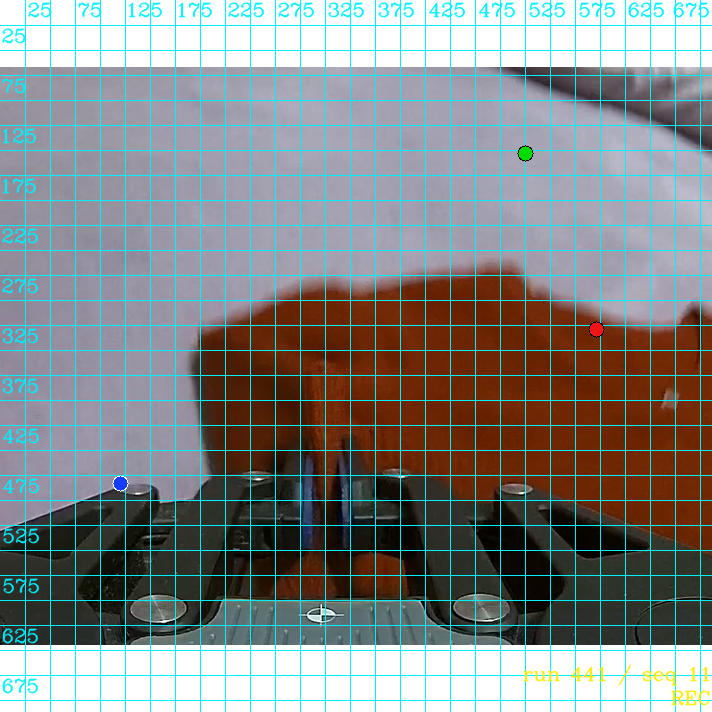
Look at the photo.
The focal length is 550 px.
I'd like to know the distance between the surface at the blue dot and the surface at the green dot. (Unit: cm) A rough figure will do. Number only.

42

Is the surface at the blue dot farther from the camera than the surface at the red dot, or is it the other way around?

surface at the red dot

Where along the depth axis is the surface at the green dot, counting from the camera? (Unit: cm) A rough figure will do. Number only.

44

